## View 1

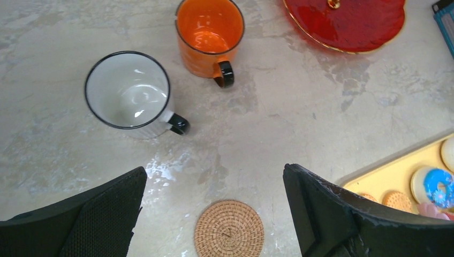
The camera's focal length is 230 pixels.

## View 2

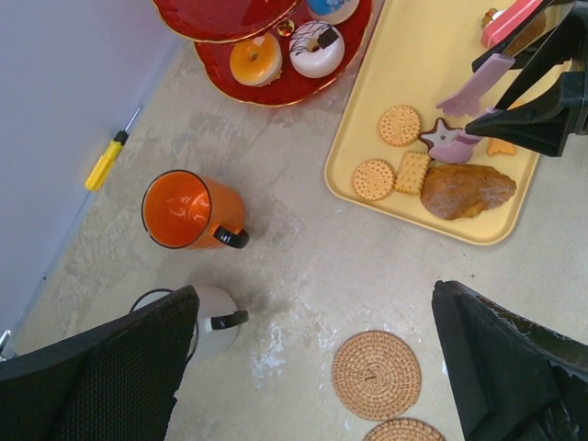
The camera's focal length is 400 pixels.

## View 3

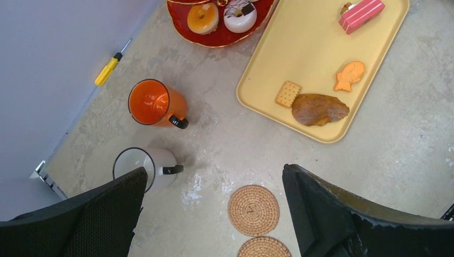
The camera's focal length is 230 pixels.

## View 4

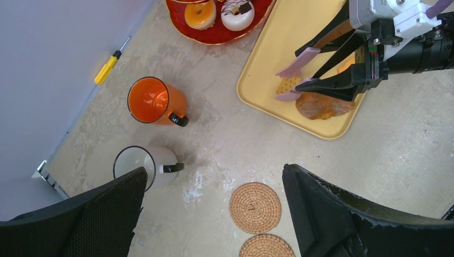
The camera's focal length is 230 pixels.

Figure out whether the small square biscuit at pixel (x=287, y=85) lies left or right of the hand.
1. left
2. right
2
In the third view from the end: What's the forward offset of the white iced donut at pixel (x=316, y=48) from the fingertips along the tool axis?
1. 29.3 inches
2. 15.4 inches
2
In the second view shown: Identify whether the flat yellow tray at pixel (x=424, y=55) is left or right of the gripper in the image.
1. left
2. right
2
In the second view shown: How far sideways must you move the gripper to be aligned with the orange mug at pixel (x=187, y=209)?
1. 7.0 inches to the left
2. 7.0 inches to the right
1
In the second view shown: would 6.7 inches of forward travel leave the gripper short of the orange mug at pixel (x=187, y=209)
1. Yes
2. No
1
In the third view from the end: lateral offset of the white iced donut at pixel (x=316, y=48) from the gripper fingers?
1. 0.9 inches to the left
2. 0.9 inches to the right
1
